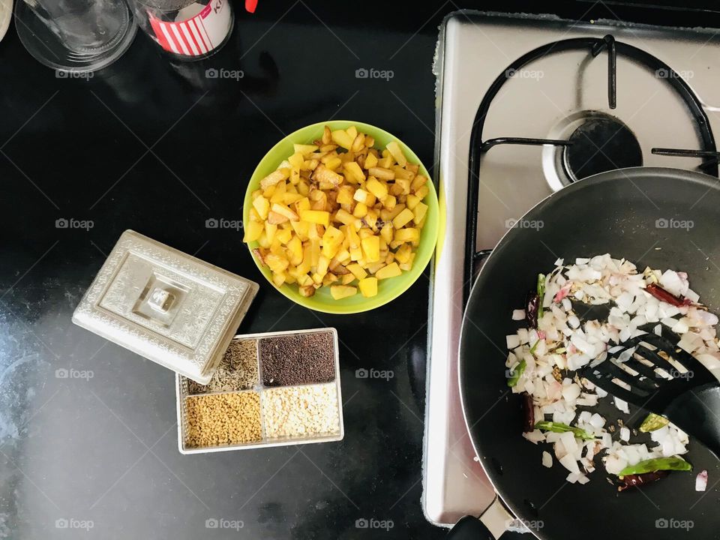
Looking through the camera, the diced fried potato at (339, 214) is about 62 centimetres away.
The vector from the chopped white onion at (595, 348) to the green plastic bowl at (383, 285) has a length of 18 centimetres.
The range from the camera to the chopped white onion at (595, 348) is 62 centimetres.
